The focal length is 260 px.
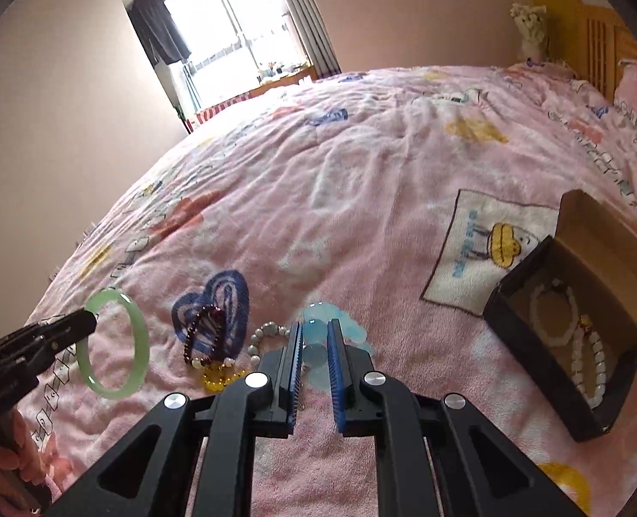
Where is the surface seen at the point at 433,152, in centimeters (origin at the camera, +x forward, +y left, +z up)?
(36.8, -18.3, 16.8)

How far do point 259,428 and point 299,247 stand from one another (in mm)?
243

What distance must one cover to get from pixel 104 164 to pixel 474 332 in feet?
6.685

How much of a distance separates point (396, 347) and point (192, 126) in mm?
2533

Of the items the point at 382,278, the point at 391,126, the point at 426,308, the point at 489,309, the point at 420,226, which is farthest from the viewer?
the point at 391,126

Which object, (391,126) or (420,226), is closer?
(420,226)

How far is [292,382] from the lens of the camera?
7.7cm

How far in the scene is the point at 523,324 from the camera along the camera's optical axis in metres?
0.134

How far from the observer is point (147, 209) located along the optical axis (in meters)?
0.564

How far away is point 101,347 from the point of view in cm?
28.6

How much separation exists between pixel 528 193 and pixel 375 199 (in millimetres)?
211

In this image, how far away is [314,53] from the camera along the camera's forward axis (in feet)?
5.946

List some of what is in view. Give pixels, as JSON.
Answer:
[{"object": "black cardboard box", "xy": [535, 343]}]

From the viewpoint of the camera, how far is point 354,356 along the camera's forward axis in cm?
9.4

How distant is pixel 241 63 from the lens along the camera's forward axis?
2155 millimetres

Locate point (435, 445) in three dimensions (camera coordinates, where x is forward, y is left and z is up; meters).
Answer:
(0.059, -0.036, -0.056)

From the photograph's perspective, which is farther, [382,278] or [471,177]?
[471,177]

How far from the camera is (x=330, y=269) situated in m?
0.265
